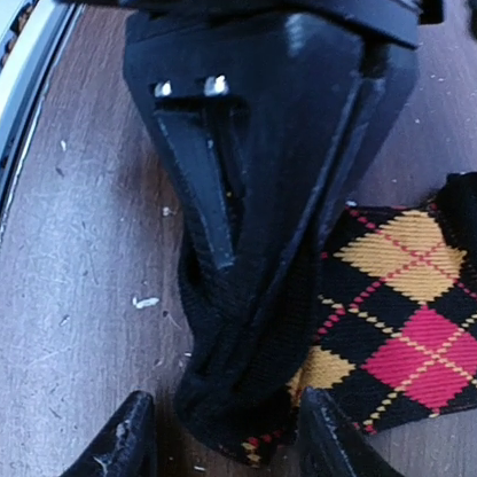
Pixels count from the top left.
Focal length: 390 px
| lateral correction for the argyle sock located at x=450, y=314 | Right. |
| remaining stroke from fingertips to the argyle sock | 3.4 cm. |
